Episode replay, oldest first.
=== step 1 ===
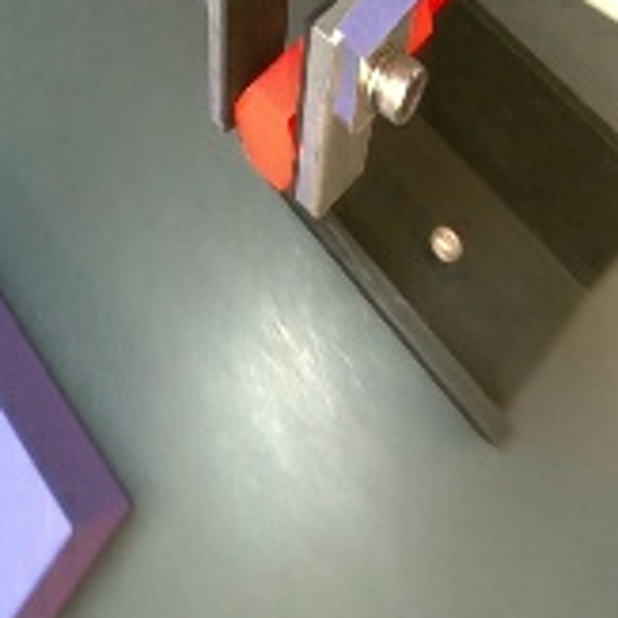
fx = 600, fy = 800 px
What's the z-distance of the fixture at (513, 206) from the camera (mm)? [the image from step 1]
239 mm.

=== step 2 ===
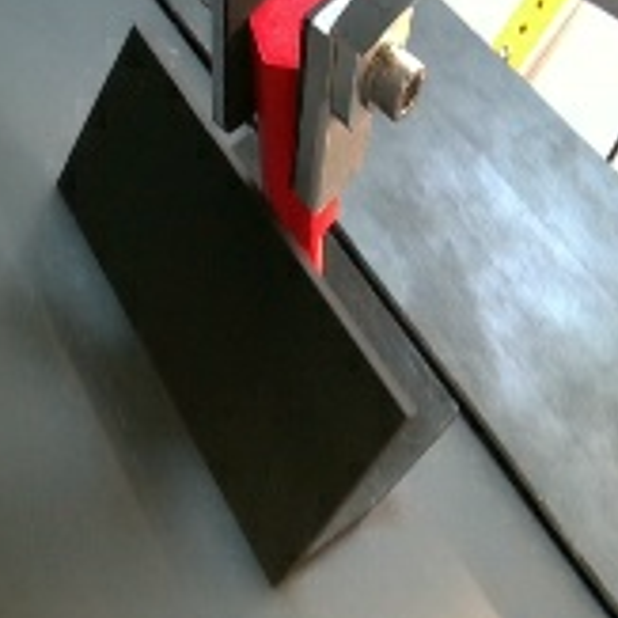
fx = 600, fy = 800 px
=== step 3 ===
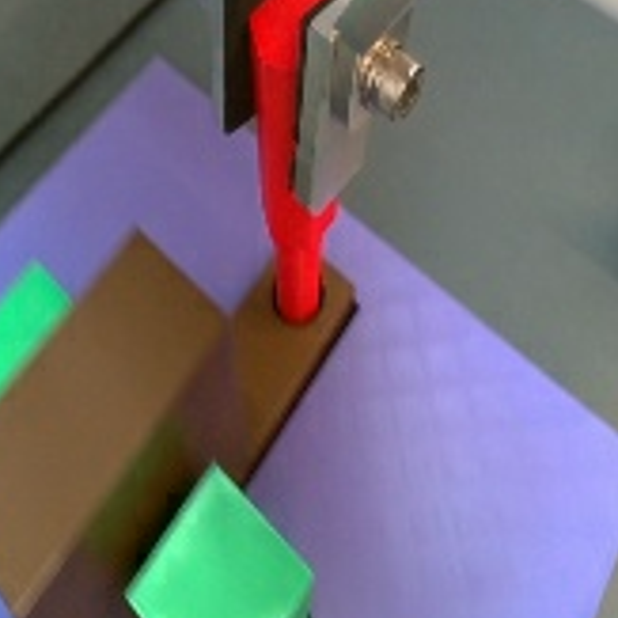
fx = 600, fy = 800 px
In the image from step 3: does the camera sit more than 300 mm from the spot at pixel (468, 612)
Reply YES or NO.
NO.

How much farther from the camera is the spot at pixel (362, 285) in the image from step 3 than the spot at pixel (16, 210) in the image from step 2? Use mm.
62 mm.

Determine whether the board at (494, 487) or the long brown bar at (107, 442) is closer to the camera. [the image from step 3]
The long brown bar.

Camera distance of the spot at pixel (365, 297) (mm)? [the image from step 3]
225 mm.

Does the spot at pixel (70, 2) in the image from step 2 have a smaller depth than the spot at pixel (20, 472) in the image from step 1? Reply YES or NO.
NO.

